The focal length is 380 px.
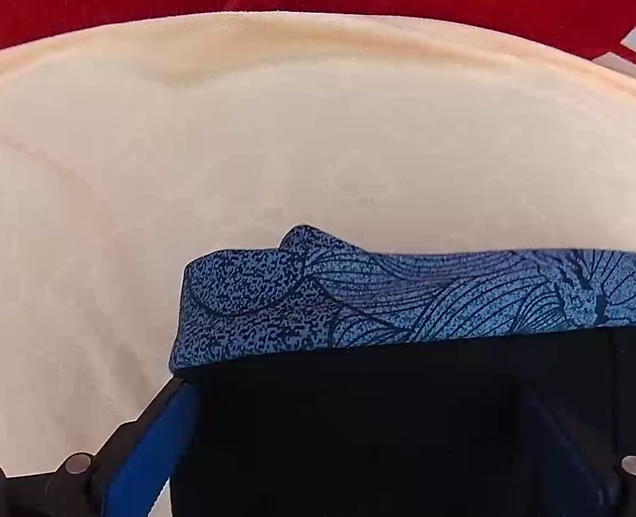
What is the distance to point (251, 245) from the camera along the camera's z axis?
0.657 feet

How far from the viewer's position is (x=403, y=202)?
20.8 cm

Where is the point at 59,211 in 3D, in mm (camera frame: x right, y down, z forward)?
(-159, -30, 194)

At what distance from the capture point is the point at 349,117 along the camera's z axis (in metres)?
0.225

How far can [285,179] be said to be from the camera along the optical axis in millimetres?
212

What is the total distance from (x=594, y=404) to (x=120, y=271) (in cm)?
23.2

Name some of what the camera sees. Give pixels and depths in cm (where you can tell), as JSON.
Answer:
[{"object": "pants", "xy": [415, 470], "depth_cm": 10.3}, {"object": "blue patterned band", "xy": [446, 297]}, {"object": "cream towel", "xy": [229, 148], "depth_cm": 21.7}]

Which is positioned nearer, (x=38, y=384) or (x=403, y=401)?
(x=403, y=401)

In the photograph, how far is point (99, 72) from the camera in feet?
0.739

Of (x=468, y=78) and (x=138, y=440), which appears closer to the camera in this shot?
(x=138, y=440)

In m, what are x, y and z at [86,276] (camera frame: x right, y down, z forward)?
(-0.130, 0.009, 0.186)

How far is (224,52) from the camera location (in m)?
0.232

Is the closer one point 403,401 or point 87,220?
point 403,401

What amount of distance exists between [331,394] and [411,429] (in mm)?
27

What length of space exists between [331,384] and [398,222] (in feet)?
0.376

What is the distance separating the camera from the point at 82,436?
0.158 meters

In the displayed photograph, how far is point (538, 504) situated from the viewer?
0.302ft

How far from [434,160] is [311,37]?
0.119 m
